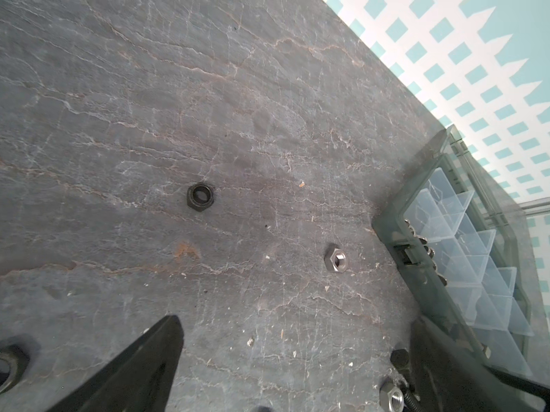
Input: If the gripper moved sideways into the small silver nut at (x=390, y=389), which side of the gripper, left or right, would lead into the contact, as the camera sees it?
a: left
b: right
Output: b
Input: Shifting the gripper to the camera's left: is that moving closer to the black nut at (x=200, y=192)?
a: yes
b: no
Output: a
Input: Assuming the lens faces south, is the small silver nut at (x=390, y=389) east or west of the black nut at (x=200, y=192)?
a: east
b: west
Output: b
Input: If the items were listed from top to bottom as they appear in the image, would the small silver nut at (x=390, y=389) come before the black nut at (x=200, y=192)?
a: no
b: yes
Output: a
